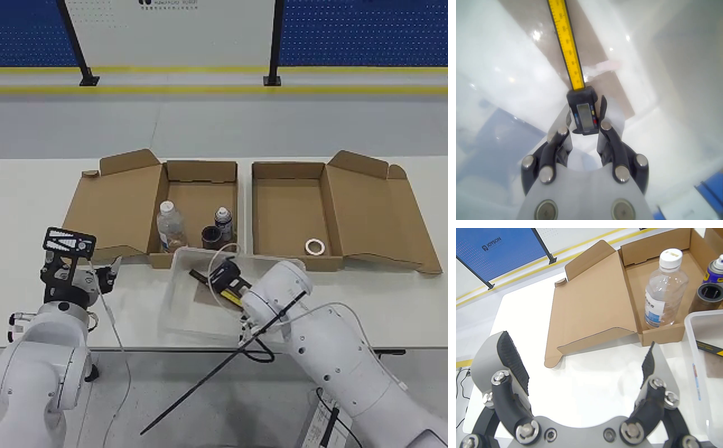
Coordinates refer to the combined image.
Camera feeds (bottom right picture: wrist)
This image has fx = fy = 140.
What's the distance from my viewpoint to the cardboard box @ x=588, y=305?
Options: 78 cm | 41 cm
41 cm
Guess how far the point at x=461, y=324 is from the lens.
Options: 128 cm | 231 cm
231 cm
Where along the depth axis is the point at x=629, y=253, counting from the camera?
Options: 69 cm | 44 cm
44 cm
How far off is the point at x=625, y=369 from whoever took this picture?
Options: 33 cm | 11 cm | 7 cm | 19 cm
33 cm
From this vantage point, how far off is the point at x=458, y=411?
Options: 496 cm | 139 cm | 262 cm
139 cm
